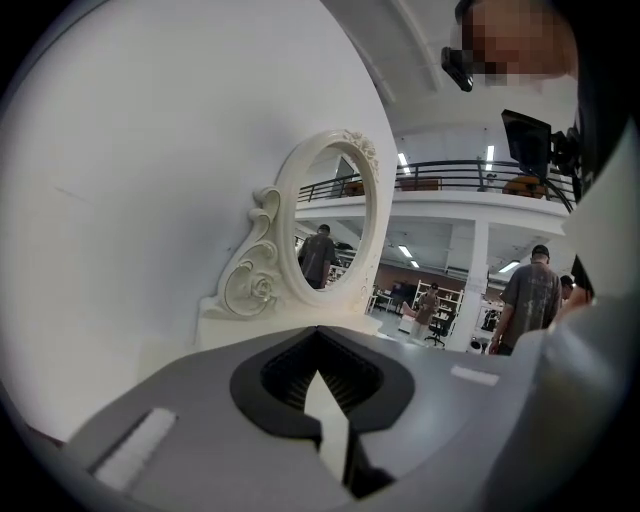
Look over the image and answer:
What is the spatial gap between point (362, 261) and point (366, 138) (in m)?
0.539

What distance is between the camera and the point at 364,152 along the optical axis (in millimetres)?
545

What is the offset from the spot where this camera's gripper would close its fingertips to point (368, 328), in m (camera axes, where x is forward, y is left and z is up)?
(0.473, -0.212, -0.262)

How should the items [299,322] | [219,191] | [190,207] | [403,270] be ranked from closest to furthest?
[190,207] < [219,191] < [299,322] < [403,270]

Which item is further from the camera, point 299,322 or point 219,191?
point 299,322

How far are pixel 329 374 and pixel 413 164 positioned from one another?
3970mm

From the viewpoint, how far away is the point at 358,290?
0.689 metres

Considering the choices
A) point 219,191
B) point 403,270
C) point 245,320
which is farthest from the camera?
point 403,270

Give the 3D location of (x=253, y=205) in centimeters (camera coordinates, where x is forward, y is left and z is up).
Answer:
(34.7, 15.4, 11.9)

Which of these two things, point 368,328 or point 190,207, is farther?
point 368,328

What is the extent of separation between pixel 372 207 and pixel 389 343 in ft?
2.353

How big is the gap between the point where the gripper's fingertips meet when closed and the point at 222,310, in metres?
0.288

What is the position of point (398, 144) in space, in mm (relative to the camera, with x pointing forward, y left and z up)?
(3578, -2424, 3237)

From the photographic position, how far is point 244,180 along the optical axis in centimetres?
32.0

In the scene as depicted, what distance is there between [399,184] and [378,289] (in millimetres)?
4114

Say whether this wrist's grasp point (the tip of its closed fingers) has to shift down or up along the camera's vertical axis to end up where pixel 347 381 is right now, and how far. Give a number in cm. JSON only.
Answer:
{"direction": "down", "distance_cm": 2.2}

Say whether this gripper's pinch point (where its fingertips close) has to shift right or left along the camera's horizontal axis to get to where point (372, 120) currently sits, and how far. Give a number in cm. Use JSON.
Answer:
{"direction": "right", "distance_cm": 31.1}

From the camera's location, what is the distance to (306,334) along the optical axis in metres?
0.095

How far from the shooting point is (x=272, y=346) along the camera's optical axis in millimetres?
77

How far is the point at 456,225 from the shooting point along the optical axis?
7.258ft

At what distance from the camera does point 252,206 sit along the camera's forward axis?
346 millimetres

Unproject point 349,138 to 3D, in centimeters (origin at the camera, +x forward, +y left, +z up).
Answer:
(47.0, -12.1, 42.4)

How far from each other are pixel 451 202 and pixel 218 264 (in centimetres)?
307.6

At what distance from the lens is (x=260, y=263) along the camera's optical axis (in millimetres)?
344

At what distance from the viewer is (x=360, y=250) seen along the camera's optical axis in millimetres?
714

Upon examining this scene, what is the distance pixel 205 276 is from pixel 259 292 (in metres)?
0.128

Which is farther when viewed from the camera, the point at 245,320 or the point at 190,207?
the point at 245,320
